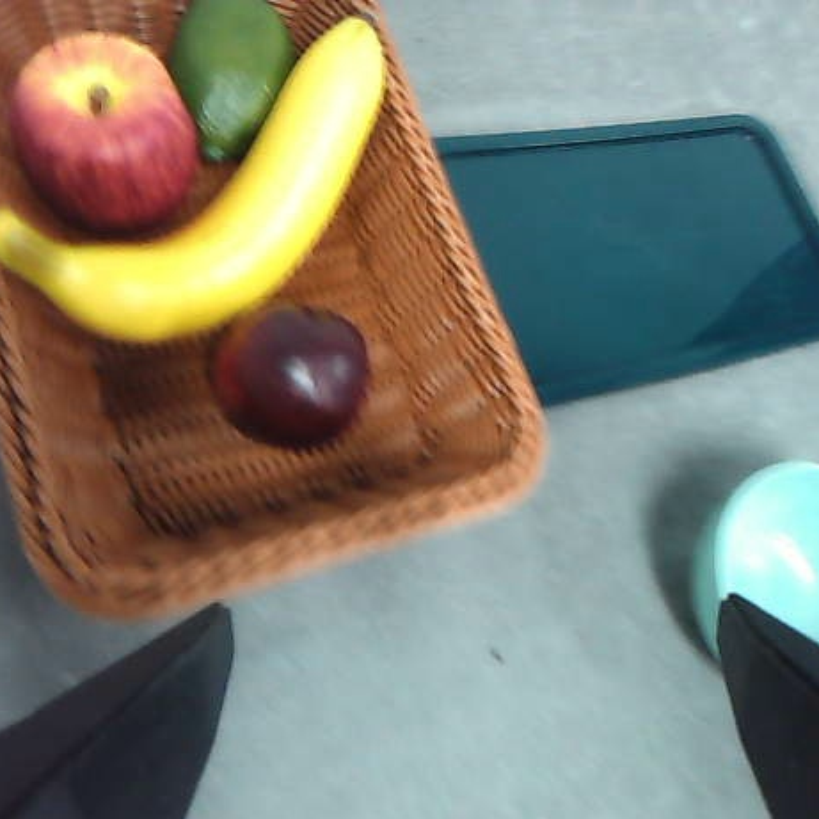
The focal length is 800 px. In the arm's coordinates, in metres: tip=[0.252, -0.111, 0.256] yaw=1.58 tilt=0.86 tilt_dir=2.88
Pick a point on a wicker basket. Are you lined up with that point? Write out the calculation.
Wicker basket: pixel (475, 453)
Going straight down, the gripper lands at: (309, 755)
Error right in the picture: about 0.054 m
Error up in the picture: about 0.118 m
Picture right, in the arm's axes = (cos(yaw), sin(yaw)) = (cos(1.58), sin(1.58)) = (-0.009, 1.000)
Picture up, in the arm's axes = (-sin(yaw), cos(yaw)) = (-1.000, -0.009)
Move = error right * picture right + error up * picture up = 0.054 * (-0.009, 1.000) + 0.118 * (-1.000, -0.009) = (-0.118, 0.053) m
New position = tip + move = (0.252, -0.111) + (-0.118, 0.053) = (0.134, -0.058) m
Length of the move = sqrt((-0.118)^2 + 0.053^2) = 0.129 m
Lined up (within 0.02 m)? 0.129 >= 0.02, so no
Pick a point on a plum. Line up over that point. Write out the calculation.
Plum: pixel (292, 373)
Going straight down, the gripper lands at: (309, 755)
Error right in the picture: about -0.028 m
Error up in the picture: about 0.125 m
Picture right, in the arm's axes = (cos(yaw), sin(yaw)) = (cos(1.58), sin(1.58)) = (-0.009, 1.000)
Picture up, in the arm's axes = (-sin(yaw), cos(yaw)) = (-1.000, -0.009)
Move = error right * picture right + error up * picture up = -0.028 * (-0.009, 1.000) + 0.125 * (-1.000, -0.009) = (-0.125, -0.029) m
New position = tip + move = (0.252, -0.111) + (-0.125, -0.029) = (0.127, -0.140) m
Length of the move = sqrt((-0.125)^2 + (-0.029)^2) = 0.128 m
Lined up before moving (within 0.02 m)? 0.128 >= 0.02, so no
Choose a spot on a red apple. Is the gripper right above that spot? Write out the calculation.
Red apple: pixel (102, 130)
Going straight down, the gripper lands at: (309, 755)
Error right in the picture: about -0.108 m
Error up in the picture: about 0.212 m
Picture right, in the arm's axes = (cos(yaw), sin(yaw)) = (cos(1.58), sin(1.58)) = (-0.009, 1.000)
Picture up, in the arm's axes = (-sin(yaw), cos(yaw)) = (-1.000, -0.009)
Move = error right * picture right + error up * picture up = -0.108 * (-0.009, 1.000) + 0.212 * (-1.000, -0.009) = (-0.211, -0.110) m
New position = tip + move = (0.252, -0.111) + (-0.211, -0.110) = (0.041, -0.221) m
Length of the move = sqrt((-0.211)^2 + (-0.110)^2) = 0.238 m
Lined up (within 0.02 m)? 0.238 >= 0.02, so no
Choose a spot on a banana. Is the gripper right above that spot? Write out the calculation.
Banana: pixel (208, 221)
Going straight down, the gripper lands at: (309, 755)
Error right in the picture: about -0.068 m
Error up in the picture: about 0.203 m
Picture right, in the arm's axes = (cos(yaw), sin(yaw)) = (cos(1.58), sin(1.58)) = (-0.009, 1.000)
Picture up, in the arm's axes = (-sin(yaw), cos(yaw)) = (-1.000, -0.009)
Move = error right * picture right + error up * picture up = -0.068 * (-0.009, 1.000) + 0.203 * (-1.000, -0.009) = (-0.202, -0.070) m
New position = tip + move = (0.252, -0.111) + (-0.202, -0.070) = (0.050, -0.181) m
Length of the move = sqrt((-0.202)^2 + (-0.070)^2) = 0.214 m
Lined up (within 0.02 m)? 0.214 >= 0.02, so no
